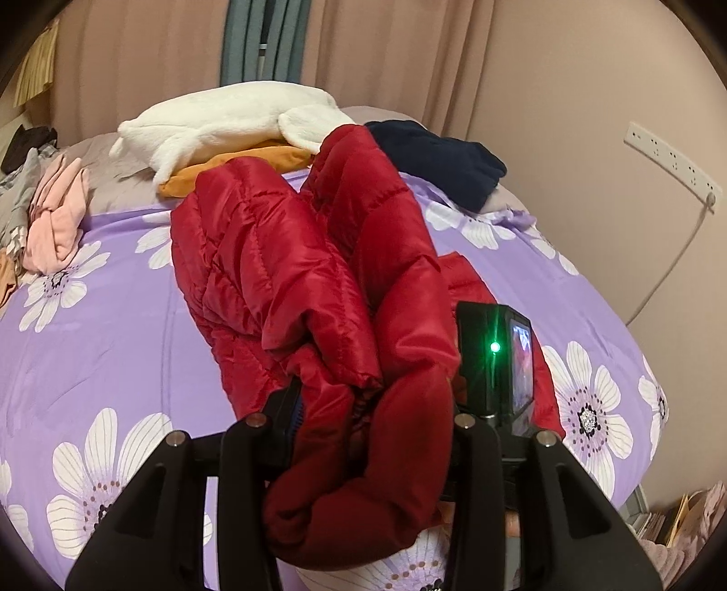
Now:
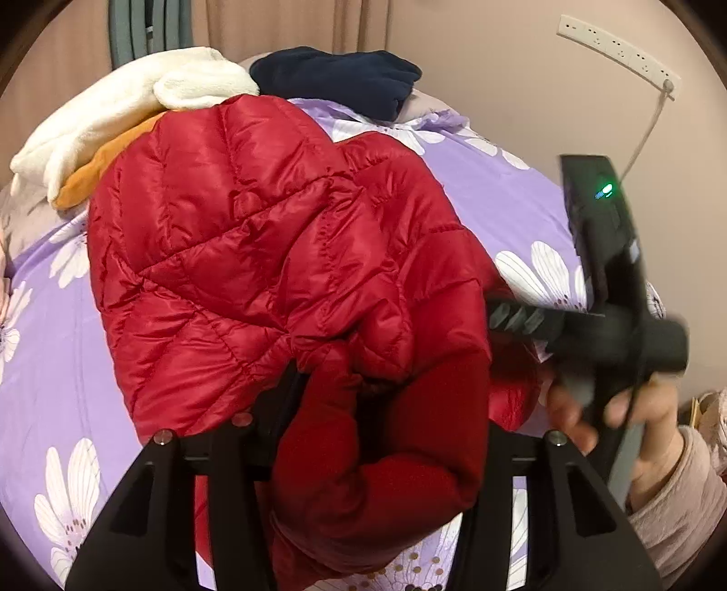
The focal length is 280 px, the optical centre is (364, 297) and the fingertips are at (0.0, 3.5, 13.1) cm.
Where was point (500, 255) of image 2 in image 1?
[543, 348]
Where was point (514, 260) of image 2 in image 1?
[552, 354]
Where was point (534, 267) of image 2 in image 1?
[567, 362]
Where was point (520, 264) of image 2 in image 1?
[557, 358]
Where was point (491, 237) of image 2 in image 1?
[540, 334]
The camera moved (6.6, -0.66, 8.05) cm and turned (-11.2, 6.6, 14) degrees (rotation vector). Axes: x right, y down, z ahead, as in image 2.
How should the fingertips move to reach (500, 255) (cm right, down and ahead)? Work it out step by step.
In image 1: (543, 348)
Lens distortion: too large to triangulate
Depth ≈ 29.1 cm
Right of the camera ≈ 15.6 cm
Down from the camera ≈ -4.8 cm
From the fingertips = (right, down, depth) − fingertips = (15.6, -4.8, 29.1) − (0.0, 3.5, 13.1) = (15.6, -8.3, 16.0) cm
Between the fingers? no
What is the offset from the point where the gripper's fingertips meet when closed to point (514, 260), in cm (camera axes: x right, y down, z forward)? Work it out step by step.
In image 1: (552, 354)
Lens distortion: too large to triangulate
Depth ≈ 28.8 cm
Right of the camera ≈ 17.2 cm
Down from the camera ≈ -4.3 cm
From the fingertips = (right, down, depth) − fingertips = (17.2, -4.3, 28.8) − (0.0, 3.5, 13.1) = (17.2, -7.8, 15.7) cm
Between the fingers? no
